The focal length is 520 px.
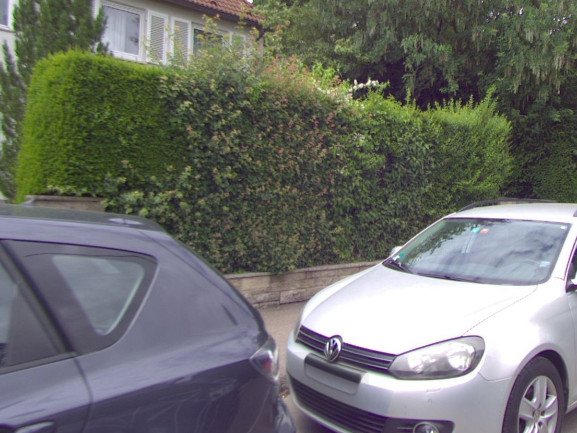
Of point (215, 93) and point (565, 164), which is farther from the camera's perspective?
point (565, 164)

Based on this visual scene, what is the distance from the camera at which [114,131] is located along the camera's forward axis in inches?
203

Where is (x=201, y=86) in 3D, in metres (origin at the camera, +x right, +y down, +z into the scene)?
(-0.91, -1.32, 5.60)

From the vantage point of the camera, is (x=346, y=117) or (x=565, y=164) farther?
(x=565, y=164)

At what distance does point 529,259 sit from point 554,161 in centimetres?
627

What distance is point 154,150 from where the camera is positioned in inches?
213

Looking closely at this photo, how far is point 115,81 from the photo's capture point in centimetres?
512

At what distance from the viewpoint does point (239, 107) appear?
585 cm

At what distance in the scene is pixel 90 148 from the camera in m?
5.09

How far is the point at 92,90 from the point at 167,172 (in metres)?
1.01

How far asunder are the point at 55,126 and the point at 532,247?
191 inches

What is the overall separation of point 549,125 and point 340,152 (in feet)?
18.0

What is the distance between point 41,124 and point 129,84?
2.87 feet

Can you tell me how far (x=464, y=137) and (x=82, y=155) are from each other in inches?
217

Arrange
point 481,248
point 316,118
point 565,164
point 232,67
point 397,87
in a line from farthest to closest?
point 397,87 → point 565,164 → point 316,118 → point 232,67 → point 481,248

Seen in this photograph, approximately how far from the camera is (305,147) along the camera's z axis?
6.38 metres

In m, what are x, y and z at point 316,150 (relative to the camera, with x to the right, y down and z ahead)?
(0.35, -0.79, 6.42)

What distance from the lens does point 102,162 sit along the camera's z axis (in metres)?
5.14

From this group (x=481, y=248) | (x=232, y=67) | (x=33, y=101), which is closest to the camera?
(x=481, y=248)

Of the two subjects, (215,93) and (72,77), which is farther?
(215,93)

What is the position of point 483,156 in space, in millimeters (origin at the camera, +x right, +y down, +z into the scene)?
(3204, -936, 8159)

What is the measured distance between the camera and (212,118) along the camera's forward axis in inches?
224

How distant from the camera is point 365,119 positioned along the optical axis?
6710mm
